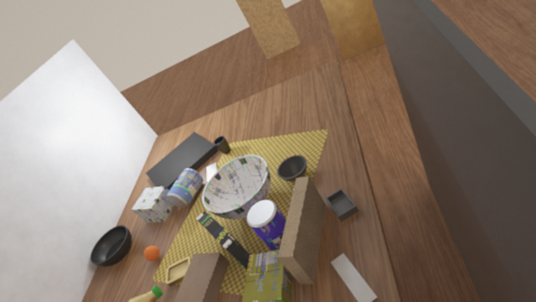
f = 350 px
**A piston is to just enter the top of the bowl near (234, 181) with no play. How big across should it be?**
~19 cm.

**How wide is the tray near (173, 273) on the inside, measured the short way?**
~4 cm.

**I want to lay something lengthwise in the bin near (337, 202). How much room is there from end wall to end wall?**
~6 cm.

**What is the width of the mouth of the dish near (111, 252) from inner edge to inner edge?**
~13 cm.

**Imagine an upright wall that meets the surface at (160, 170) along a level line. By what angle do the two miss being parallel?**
~90 degrees.

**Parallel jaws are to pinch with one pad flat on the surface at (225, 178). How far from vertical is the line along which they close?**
~68 degrees.

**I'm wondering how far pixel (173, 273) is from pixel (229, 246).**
~26 cm.

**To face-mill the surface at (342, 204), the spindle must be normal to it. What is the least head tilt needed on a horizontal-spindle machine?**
~90 degrees.

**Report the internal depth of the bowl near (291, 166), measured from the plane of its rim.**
~4 cm.

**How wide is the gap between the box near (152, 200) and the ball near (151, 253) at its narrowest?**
~11 cm.

